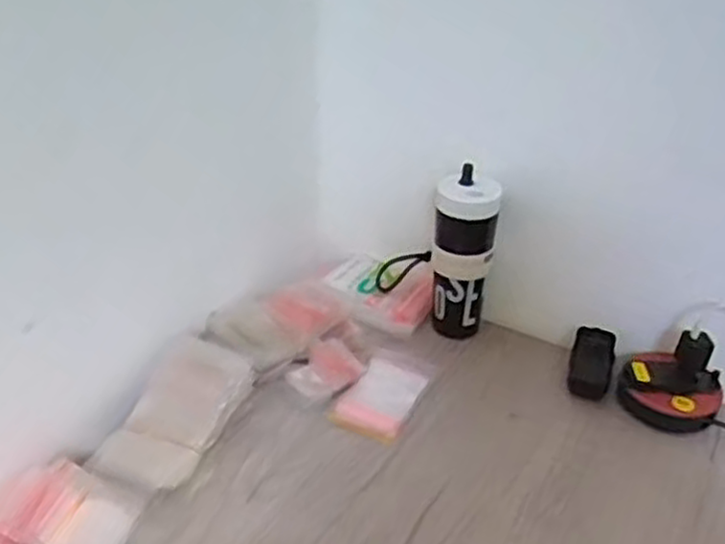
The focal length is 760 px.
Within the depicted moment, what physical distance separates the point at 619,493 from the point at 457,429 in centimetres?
19.9

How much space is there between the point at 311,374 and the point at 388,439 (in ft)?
0.46

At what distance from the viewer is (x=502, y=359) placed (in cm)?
108.9

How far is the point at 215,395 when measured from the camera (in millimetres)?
906

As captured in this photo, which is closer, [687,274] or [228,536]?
[228,536]

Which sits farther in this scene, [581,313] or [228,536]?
[581,313]

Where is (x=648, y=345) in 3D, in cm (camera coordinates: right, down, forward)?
(39.4, 10.1, 106.9)

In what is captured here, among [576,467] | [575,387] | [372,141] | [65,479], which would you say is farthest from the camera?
[372,141]

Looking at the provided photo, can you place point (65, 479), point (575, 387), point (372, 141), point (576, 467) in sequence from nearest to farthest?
point (65, 479), point (576, 467), point (575, 387), point (372, 141)

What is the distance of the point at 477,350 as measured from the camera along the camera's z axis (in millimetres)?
1103

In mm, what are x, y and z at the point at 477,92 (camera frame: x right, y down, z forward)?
(142, -222, 948)

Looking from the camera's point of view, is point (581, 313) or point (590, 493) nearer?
point (590, 493)

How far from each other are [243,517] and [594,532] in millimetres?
386

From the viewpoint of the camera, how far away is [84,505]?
2.627 ft

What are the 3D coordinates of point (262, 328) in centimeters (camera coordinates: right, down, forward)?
(-13.2, 7.4, 100.3)

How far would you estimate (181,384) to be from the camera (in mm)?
895

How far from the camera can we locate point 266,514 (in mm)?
850

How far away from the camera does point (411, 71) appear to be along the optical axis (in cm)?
101.1

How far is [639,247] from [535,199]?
0.14m

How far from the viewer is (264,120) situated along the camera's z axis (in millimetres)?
1179

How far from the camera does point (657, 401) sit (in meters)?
0.96

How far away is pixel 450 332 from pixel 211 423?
1.274 ft

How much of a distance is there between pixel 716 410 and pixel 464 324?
34.0 centimetres
